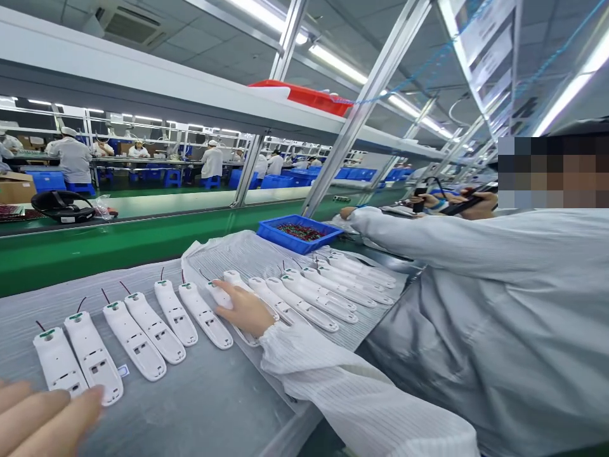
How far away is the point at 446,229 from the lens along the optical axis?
0.717 meters

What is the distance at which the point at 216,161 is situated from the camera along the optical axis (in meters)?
4.074

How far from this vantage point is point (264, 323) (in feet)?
1.046

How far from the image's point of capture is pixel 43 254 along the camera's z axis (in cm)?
24.7

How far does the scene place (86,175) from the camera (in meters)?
1.942

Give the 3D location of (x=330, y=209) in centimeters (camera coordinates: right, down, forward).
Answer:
(17.5, -19.6, 192.4)

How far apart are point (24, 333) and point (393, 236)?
878mm

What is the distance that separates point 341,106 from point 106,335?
3.163 ft

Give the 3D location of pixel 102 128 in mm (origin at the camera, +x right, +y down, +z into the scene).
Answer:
(-3106, -2407, 2318)

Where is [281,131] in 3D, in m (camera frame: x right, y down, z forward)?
(-0.077, -0.538, 0.921)

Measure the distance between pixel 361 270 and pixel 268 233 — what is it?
0.845 ft

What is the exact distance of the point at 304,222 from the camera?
880 millimetres

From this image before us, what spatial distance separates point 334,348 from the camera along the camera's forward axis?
30.1 centimetres

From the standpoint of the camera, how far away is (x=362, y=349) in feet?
2.543

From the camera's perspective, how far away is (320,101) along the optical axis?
678 millimetres

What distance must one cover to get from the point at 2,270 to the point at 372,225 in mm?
985
